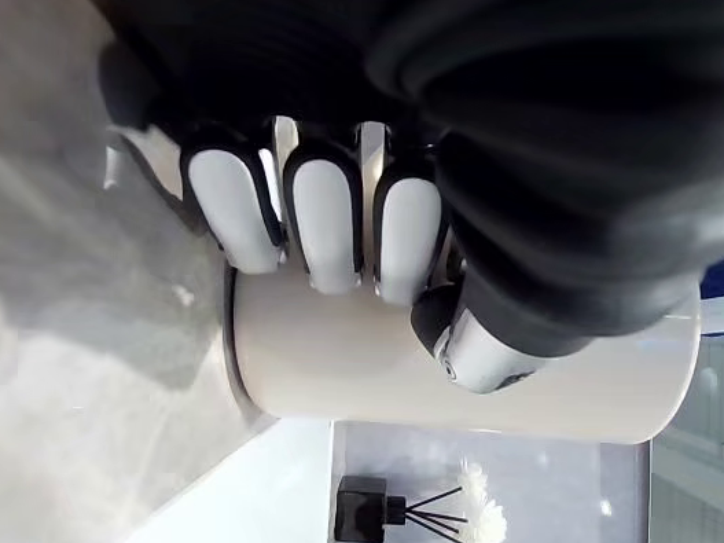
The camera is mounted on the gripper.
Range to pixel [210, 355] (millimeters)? Looks like 133 millimeters.
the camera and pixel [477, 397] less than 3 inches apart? no
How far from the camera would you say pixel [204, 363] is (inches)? It's roughly 5.1 inches from the lens.
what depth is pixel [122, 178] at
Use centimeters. Depth: 9.3 centimeters.
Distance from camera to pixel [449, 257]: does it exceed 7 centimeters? yes
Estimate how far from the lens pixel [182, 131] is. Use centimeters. I'd say 10.7 centimeters.
